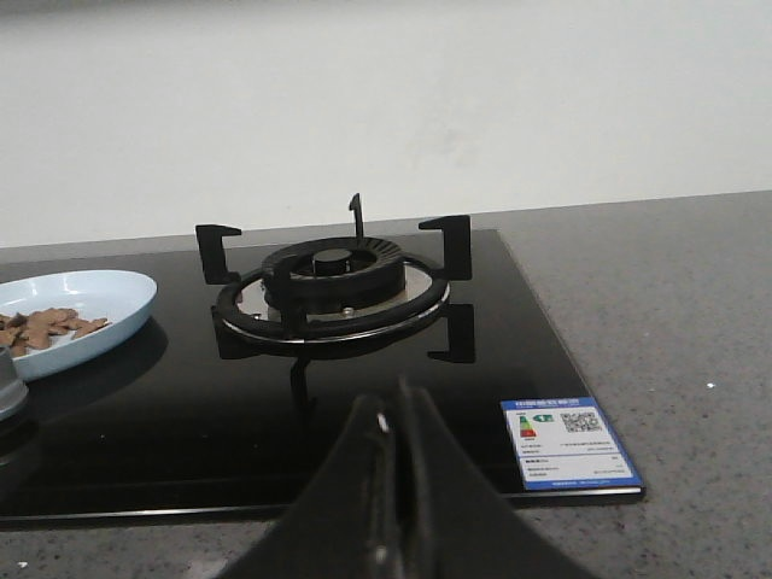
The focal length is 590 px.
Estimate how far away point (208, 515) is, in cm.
24.7
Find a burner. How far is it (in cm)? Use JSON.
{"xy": [328, 290], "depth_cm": 41.1}
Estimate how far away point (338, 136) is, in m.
0.702
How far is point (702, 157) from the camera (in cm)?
70.6
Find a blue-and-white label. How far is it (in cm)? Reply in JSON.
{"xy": [567, 446], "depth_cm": 26.2}
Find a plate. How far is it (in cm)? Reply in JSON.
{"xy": [118, 296], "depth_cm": 49.2}
